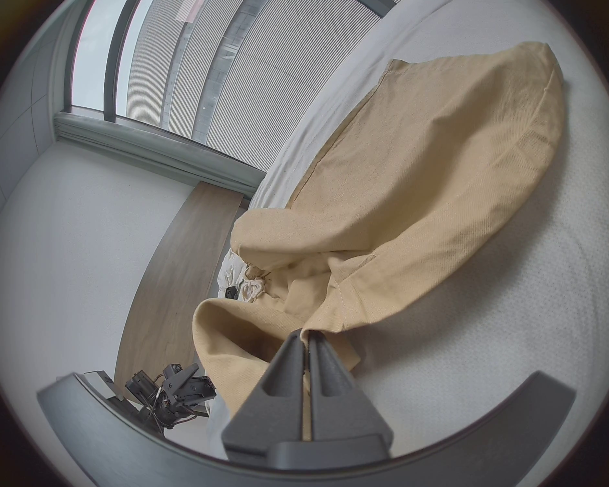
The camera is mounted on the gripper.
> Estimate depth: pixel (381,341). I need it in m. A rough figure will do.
It's 0.09 meters away.
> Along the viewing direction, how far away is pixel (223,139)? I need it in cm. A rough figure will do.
It's about 108 centimeters away.
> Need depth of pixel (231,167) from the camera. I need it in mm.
Estimated at 1128 millimeters.
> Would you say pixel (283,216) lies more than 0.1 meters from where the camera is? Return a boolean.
true
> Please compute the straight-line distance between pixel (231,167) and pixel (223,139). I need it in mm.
My estimate is 241 millimeters.
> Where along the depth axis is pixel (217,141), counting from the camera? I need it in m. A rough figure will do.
Close to 1.09 meters.
